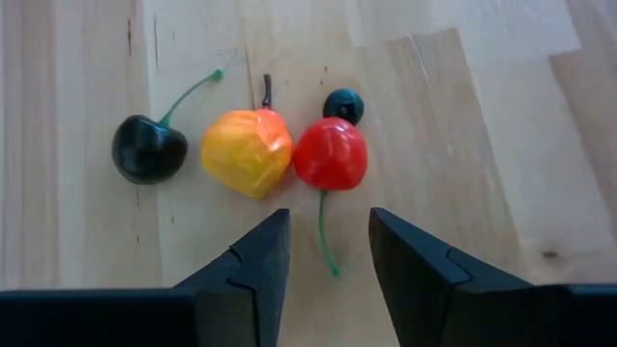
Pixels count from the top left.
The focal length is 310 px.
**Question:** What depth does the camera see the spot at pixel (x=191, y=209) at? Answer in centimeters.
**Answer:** 12.5 cm

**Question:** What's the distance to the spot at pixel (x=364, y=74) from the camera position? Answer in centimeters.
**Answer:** 12.7 cm

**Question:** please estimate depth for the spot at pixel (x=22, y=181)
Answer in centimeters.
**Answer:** 13.6 cm

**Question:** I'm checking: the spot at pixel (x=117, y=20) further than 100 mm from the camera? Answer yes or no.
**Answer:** Yes

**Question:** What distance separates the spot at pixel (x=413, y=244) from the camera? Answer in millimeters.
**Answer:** 78 mm

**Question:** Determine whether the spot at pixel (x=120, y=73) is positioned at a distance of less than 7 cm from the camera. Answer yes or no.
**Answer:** No

